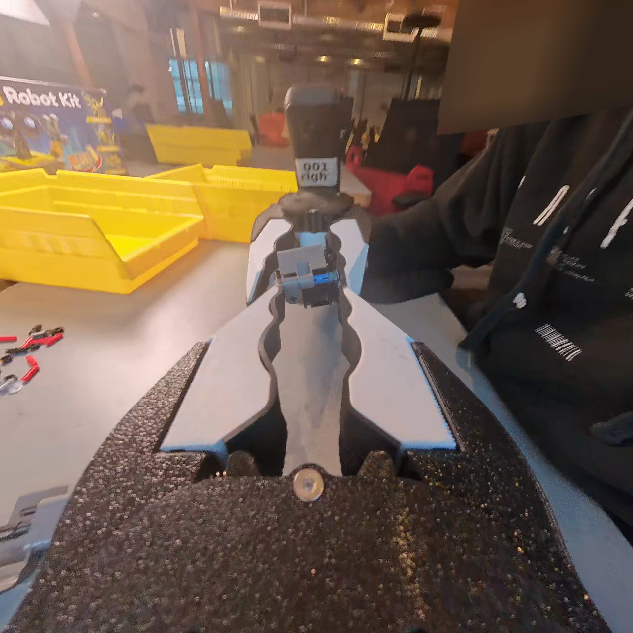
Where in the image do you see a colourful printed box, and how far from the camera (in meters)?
(54, 130), 0.466 meters

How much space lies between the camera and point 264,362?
0.282 ft

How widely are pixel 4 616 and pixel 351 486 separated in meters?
0.196

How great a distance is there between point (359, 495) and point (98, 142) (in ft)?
2.461

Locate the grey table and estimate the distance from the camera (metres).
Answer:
(137,376), 0.239 metres

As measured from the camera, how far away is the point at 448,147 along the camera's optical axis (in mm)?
1101

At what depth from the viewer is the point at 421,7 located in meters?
4.267

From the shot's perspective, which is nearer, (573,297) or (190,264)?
(573,297)

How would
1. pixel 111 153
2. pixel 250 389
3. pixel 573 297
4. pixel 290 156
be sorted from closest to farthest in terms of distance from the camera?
pixel 250 389 < pixel 573 297 < pixel 111 153 < pixel 290 156

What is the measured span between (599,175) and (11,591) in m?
0.413

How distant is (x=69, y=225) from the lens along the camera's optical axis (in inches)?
11.21

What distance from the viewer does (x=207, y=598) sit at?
39 mm

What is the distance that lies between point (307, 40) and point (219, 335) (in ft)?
20.699

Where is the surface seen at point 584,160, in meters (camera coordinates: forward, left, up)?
(0.214, -0.215, 0.125)

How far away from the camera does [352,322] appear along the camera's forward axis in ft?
0.345

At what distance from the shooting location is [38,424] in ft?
0.647

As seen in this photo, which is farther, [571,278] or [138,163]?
[138,163]

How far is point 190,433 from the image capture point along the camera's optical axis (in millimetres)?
65

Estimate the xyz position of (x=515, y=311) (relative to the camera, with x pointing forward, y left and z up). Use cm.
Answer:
(23.6, -17.7, 0.5)
